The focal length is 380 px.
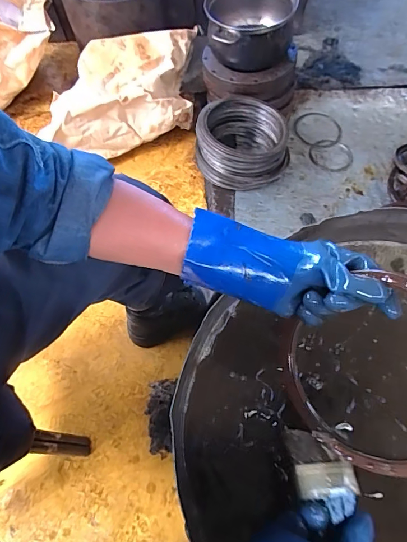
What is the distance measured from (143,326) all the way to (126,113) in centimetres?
56.3

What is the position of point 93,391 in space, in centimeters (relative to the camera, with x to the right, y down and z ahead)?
(-22.7, 25.0, 79.1)

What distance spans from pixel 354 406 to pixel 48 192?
0.425 m

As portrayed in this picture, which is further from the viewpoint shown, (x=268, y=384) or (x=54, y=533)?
(x=54, y=533)

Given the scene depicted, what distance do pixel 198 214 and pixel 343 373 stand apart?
0.944 feet

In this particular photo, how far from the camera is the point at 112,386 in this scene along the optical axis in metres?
0.794

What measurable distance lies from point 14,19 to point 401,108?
3.882ft

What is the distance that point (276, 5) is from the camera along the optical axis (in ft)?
3.325

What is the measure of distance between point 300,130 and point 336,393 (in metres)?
0.845

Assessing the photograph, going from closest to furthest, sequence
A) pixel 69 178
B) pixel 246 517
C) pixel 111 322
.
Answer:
pixel 69 178 → pixel 246 517 → pixel 111 322

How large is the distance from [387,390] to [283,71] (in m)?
0.815

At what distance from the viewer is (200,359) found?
497 mm

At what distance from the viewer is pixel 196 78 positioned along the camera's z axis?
122.8 cm

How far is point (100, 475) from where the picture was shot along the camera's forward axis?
72.0 cm

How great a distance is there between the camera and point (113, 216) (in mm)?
370

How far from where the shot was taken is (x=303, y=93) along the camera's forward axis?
3.708 feet

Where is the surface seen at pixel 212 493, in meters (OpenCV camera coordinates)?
(0.010, 0.257, 0.441)

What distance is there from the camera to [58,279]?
0.429m

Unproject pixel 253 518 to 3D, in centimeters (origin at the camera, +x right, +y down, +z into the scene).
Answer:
(5.5, 27.6, 42.5)

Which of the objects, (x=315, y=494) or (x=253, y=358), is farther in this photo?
(x=253, y=358)

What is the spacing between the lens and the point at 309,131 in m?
1.100

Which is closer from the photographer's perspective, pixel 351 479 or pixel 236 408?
pixel 351 479

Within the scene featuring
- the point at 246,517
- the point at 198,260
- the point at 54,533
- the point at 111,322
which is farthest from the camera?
the point at 111,322
